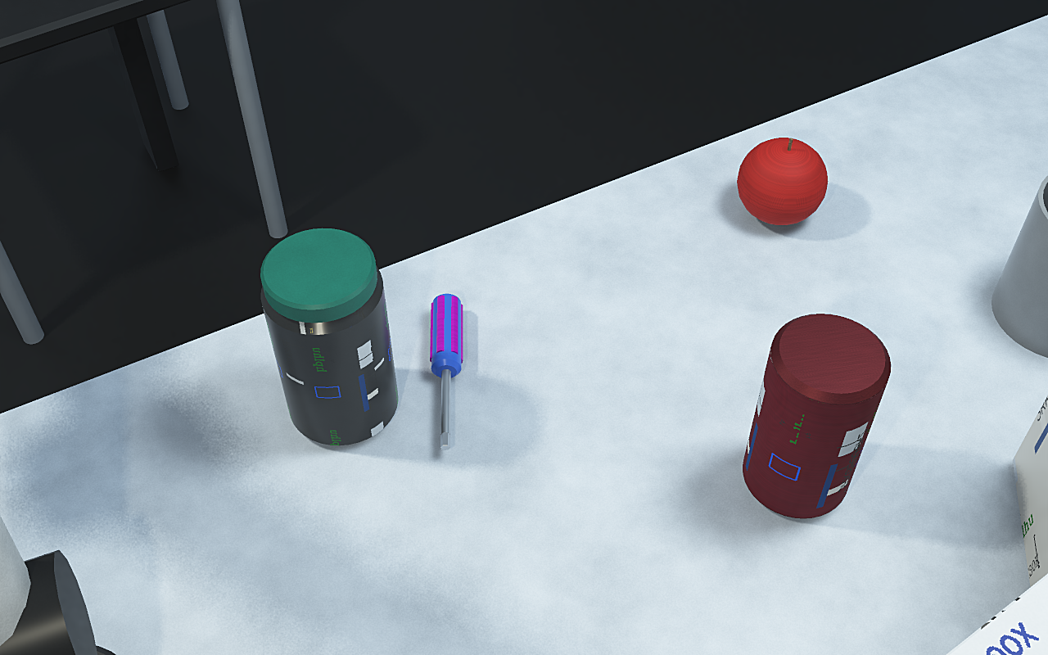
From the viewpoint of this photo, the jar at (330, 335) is 26.1 in away.
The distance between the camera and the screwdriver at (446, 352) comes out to 30.5 in.
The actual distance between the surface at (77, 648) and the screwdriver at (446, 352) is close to 12.7 in.
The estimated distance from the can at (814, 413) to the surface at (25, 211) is 59.6 in.
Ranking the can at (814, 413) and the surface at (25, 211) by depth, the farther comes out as the surface at (25, 211).
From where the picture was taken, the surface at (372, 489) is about 28.6 in away.
